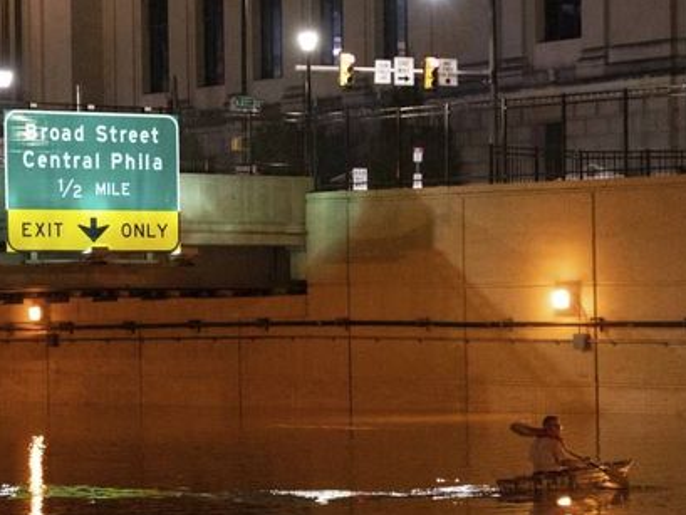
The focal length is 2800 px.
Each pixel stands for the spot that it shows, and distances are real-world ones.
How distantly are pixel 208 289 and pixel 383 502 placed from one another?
25.8 metres

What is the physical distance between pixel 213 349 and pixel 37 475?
21310mm

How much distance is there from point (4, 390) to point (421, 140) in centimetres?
1232

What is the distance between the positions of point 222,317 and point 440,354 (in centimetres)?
692

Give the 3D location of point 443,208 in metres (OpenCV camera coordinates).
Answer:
(2.23, -1.08, 62.28)

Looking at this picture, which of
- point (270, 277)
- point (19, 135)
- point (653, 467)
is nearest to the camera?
point (653, 467)

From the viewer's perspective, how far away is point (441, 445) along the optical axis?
5092 centimetres

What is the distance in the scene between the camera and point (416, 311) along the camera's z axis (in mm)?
62532

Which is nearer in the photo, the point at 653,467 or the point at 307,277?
the point at 653,467

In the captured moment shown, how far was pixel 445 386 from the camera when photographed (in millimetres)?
61293

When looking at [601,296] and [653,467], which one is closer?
[653,467]

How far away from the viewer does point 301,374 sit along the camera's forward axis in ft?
213

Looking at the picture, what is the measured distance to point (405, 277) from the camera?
63.1 m

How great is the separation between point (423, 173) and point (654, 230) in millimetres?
10603

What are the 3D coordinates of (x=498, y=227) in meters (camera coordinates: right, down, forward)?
(3.38, -0.66, 60.92)

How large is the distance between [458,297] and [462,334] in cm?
90

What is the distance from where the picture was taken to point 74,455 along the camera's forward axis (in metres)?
50.3

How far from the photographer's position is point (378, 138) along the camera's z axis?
69.0 metres

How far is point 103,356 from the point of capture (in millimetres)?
68677

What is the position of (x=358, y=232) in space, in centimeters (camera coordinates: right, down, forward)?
(35, -58, 6437)

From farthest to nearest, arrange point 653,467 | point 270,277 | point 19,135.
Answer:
1. point 270,277
2. point 19,135
3. point 653,467

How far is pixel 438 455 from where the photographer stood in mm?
48346
